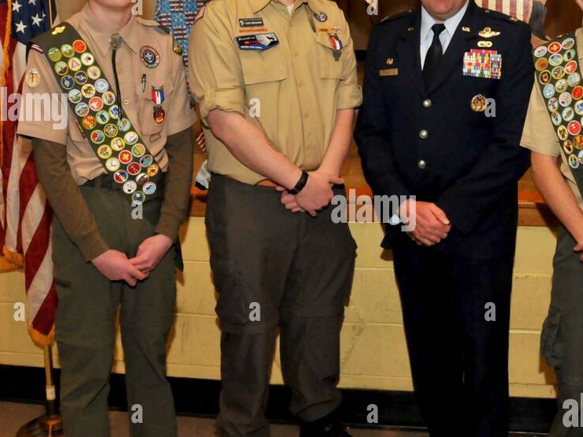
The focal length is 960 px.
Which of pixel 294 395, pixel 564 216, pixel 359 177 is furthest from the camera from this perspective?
pixel 359 177

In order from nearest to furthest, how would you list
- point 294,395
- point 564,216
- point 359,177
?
point 564,216
point 294,395
point 359,177

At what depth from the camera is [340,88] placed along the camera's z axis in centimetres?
292

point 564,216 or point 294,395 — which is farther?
point 294,395

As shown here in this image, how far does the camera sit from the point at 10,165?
11.1 feet

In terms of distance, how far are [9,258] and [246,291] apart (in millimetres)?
1047

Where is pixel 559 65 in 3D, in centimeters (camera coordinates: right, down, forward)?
(73, -42, 258)

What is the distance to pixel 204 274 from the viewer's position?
143 inches

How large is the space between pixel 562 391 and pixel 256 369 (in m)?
0.92

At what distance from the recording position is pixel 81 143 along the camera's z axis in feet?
8.97

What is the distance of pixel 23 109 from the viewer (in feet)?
8.70

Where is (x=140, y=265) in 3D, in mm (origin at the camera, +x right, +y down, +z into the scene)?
(-424, 133, 2733)

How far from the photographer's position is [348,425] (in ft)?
11.8

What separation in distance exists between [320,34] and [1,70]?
3.91 feet

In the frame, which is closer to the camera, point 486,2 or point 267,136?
point 267,136

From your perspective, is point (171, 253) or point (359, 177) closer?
point (171, 253)

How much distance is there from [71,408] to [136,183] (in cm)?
68

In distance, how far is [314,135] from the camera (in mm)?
2865

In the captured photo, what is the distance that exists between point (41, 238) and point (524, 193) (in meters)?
1.69

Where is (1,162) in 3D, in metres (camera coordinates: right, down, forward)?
(-0.99, -0.19, 3.40)

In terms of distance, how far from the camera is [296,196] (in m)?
2.78

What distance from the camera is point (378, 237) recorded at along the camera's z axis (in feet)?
11.4

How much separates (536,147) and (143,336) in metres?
1.26
